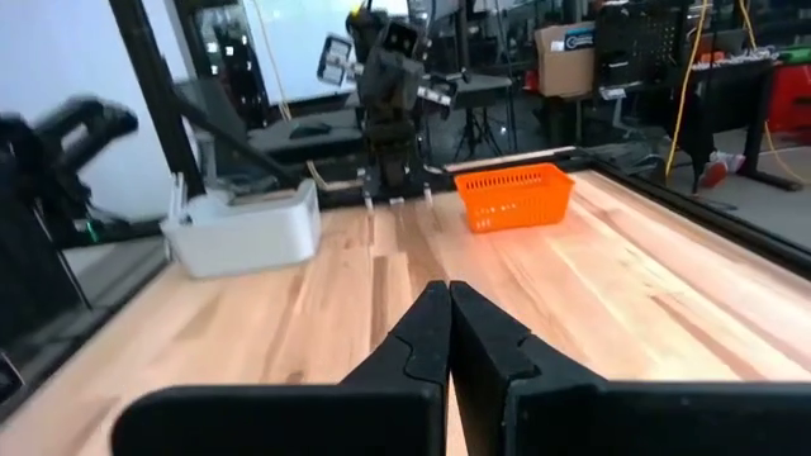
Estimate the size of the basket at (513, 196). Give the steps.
True size ≈ 14.0 cm
Edges: (465, 203), (571, 190)
Apparent size = √((571 − 465)² + (203 − 190)²) = 107 px
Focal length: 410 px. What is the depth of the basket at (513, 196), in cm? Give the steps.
Distance = focal length × true size / apparent size = 410 × 14.0 / 107 = 53.6 cm
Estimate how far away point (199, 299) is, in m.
0.504
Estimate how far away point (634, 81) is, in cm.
217.4
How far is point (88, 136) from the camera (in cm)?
78.1
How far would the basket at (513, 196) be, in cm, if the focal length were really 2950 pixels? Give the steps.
Distance = focal length × true size / apparent size = 2950 × 14.0 / 107 = 386.0 cm
